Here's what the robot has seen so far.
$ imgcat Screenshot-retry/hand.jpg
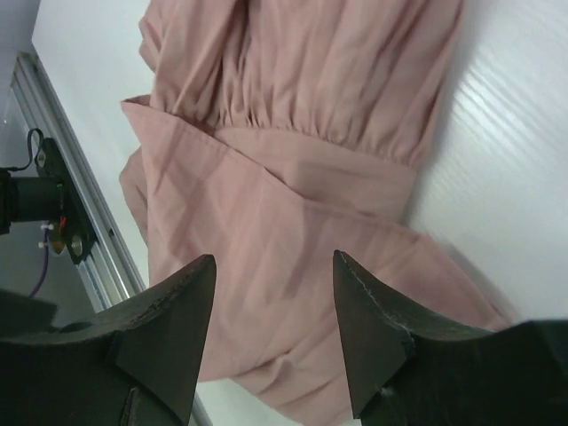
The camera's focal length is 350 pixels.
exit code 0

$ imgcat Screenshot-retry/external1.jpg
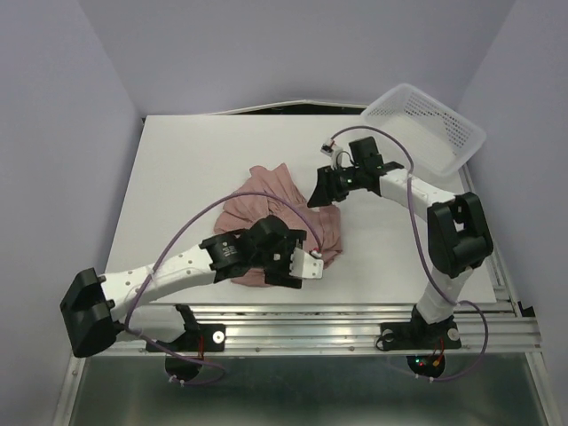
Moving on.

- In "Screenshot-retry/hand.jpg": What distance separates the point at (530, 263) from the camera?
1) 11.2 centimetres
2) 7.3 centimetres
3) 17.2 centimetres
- 3
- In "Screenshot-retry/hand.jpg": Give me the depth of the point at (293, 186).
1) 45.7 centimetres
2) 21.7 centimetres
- 2
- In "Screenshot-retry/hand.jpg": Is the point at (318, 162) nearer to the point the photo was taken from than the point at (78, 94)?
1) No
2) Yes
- 2
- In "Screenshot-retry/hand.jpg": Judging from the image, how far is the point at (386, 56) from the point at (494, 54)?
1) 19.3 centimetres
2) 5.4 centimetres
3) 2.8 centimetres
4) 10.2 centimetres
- 2
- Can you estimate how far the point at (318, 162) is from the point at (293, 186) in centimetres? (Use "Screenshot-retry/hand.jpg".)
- 2.2 centimetres
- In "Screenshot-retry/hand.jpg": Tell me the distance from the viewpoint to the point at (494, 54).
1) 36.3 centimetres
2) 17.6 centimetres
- 2
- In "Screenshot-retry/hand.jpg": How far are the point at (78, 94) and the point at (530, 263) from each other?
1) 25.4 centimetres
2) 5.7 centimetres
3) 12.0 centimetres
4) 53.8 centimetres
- 4
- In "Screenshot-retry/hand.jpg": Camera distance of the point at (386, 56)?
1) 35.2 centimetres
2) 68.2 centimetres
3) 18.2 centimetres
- 3
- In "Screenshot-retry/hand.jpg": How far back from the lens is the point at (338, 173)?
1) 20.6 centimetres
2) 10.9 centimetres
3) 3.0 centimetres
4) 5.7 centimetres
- 1
